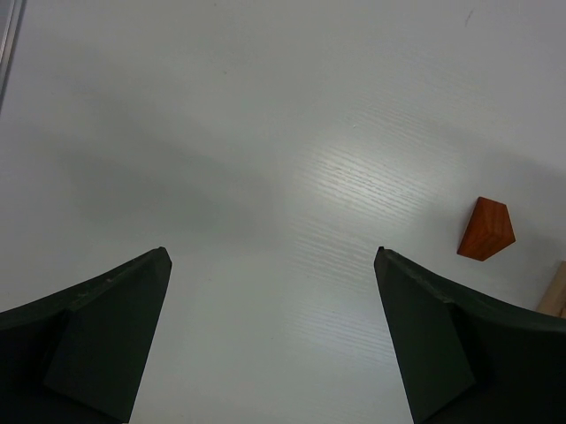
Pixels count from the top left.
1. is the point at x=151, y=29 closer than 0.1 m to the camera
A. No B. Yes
A
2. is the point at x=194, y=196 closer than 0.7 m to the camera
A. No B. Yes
B
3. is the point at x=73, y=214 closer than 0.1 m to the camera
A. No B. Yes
A
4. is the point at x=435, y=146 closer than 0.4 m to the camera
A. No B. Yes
B
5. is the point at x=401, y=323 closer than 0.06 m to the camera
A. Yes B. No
B
